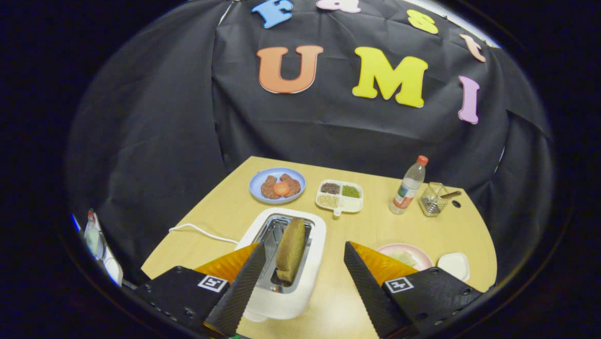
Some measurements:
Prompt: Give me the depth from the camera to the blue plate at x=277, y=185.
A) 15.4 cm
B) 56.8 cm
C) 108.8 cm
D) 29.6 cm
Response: B

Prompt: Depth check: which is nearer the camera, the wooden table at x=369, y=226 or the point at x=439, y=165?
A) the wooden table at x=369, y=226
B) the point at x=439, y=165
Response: A

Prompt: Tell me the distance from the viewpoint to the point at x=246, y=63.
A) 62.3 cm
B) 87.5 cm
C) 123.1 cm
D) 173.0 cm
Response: A

